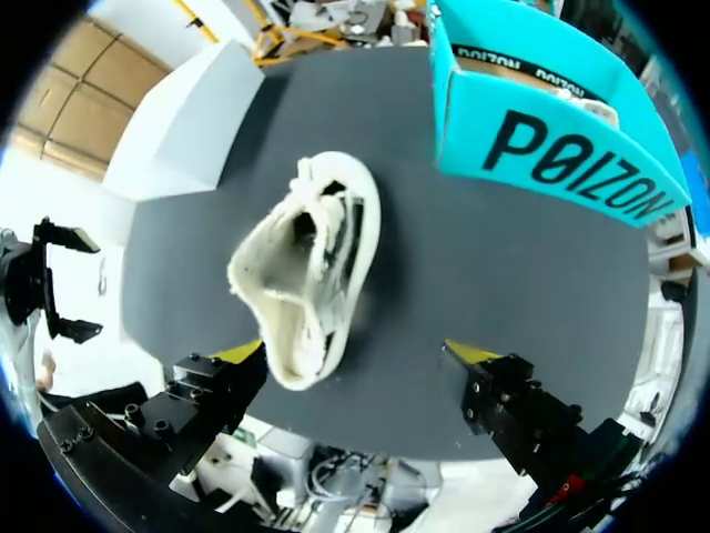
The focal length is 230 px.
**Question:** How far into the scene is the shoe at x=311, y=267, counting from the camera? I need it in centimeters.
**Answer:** Depth: 17.3 centimeters.

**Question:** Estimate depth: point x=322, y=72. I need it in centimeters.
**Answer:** Close to 33.3 centimeters.

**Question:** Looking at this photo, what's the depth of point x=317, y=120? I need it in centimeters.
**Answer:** The depth is 31.3 centimeters.

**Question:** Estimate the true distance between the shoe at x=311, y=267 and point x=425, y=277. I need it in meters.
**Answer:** Best guess: 0.134 meters.

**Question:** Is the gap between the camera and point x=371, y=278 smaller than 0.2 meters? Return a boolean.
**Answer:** False

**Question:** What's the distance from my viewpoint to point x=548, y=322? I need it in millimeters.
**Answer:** Approximately 205 millimeters.

